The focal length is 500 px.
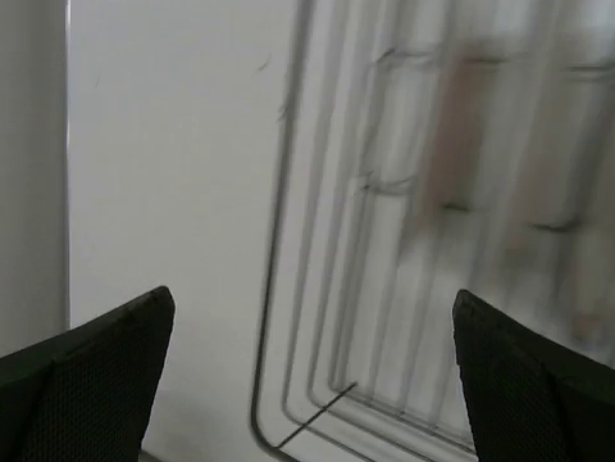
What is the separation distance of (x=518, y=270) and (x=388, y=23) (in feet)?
0.74

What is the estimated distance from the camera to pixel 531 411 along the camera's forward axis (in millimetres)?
87

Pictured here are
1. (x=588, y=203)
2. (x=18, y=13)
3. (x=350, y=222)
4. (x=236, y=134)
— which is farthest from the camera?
(x=18, y=13)

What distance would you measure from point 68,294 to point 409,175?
0.60 metres

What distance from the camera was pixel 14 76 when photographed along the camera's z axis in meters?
0.67

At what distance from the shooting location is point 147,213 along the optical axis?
0.61 m

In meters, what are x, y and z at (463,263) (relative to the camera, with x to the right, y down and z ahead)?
(0.127, 0.027, 0.402)

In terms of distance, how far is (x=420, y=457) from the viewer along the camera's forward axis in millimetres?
447

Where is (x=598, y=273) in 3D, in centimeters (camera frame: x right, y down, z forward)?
(20.9, 3.1, 34.6)

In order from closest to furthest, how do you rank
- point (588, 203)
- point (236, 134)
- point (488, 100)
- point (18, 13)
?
point (588, 203) → point (488, 100) → point (236, 134) → point (18, 13)

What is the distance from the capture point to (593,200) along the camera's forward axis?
1.124 feet

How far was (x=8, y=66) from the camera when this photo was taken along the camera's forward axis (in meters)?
0.66

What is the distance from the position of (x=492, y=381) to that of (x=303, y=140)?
0.39 metres

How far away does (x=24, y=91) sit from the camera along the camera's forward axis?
68.9 cm

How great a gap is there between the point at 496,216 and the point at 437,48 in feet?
0.46

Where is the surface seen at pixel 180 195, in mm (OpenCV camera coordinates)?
(-143, -39, 574)

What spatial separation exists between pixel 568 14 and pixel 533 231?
153 millimetres

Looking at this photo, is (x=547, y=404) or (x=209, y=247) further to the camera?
(x=209, y=247)

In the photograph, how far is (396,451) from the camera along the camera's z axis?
46.1 centimetres

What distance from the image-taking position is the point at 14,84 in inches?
26.64

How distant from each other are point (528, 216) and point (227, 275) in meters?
0.32

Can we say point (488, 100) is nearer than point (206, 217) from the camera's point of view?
Yes

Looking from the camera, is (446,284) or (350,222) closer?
(446,284)
